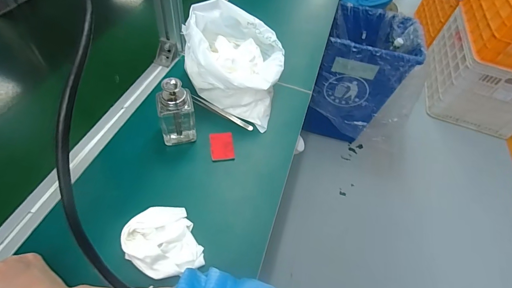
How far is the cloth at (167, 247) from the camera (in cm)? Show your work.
Edges: (121, 247), (203, 247)
Real span ≈ 10.8 cm
Apparent span = 203 - 121 = 82 px
Focal length ≈ 280 px
Distance = focal length × real span / apparent span = 280 × 10.8 / 82 = 36.9 cm
